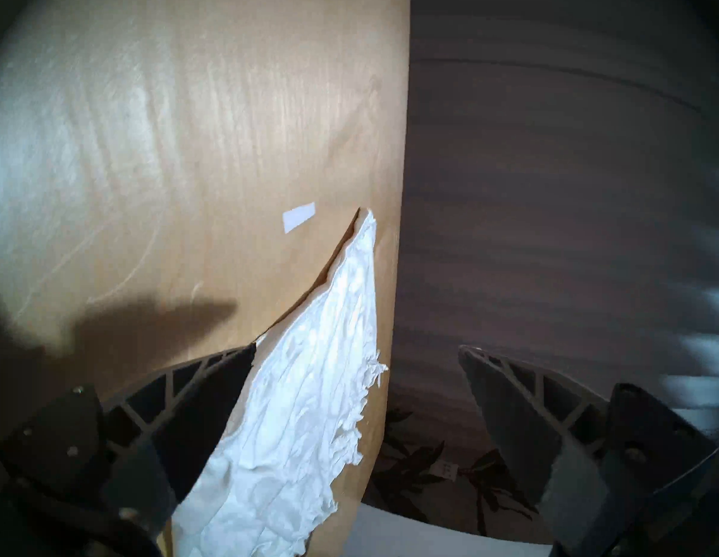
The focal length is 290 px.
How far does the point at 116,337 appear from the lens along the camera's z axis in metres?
0.102

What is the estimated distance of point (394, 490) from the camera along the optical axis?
1250 millimetres

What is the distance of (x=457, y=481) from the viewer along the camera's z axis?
125.9 cm

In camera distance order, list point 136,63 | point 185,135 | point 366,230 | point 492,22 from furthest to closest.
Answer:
point 492,22, point 366,230, point 185,135, point 136,63

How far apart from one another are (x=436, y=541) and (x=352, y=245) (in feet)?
3.490

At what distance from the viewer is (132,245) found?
10.2cm

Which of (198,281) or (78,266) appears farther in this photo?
(198,281)

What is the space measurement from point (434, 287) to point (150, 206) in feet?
3.712

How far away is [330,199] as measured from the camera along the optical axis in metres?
0.255

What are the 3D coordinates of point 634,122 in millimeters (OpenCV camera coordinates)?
(830, -470, 678)

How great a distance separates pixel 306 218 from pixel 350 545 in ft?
3.515

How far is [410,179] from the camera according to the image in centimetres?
101.1

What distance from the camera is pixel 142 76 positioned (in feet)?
0.287

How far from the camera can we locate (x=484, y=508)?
1.148 m

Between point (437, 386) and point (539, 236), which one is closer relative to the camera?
point (539, 236)

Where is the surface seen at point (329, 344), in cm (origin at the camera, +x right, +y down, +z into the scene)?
(-2.9, 6.5, 28.7)

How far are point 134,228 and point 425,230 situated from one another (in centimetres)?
104.5

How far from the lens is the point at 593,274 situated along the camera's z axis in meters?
0.936

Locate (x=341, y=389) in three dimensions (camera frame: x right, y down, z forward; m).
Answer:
(-0.021, 0.136, 0.350)

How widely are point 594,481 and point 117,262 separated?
6.04 inches

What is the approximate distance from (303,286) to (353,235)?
0.093 meters

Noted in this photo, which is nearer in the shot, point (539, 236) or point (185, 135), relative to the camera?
point (185, 135)

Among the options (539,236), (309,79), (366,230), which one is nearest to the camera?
(309,79)
